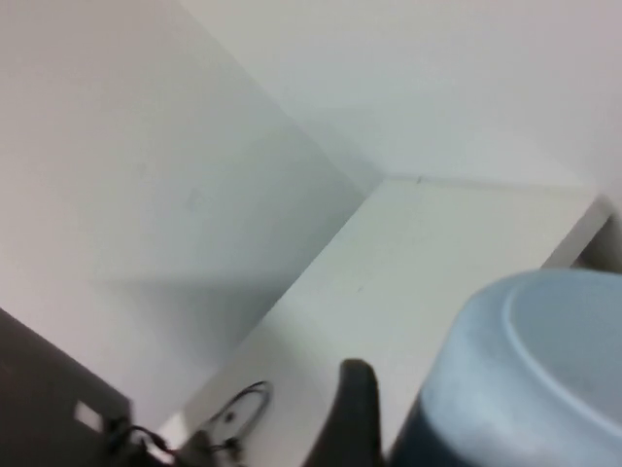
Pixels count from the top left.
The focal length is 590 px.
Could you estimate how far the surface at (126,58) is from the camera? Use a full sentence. Relative to the camera, the surface at (126,58) sits at a depth of 42.5 inches.
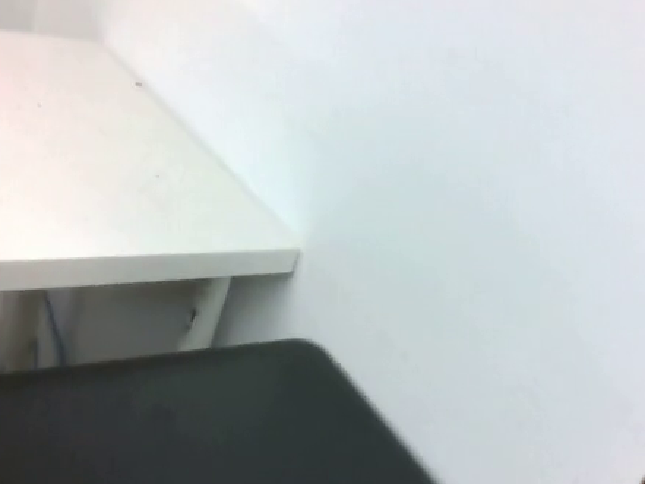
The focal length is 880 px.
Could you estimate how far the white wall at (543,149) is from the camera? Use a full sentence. Relative to the camera, the white wall at (543,149) sits at a depth of 25.4 inches.
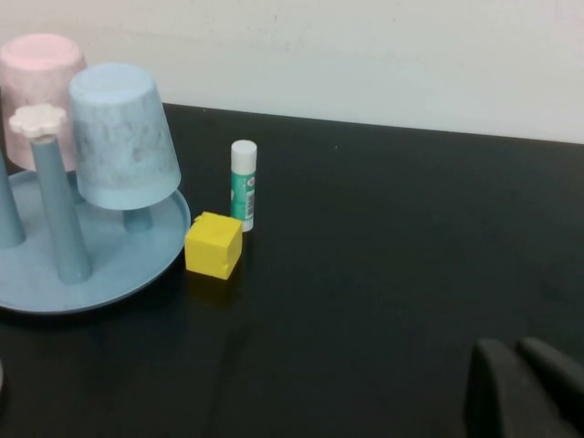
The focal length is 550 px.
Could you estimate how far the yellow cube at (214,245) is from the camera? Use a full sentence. Relative to the camera, the yellow cube at (214,245) sits at a depth of 13.6 inches.
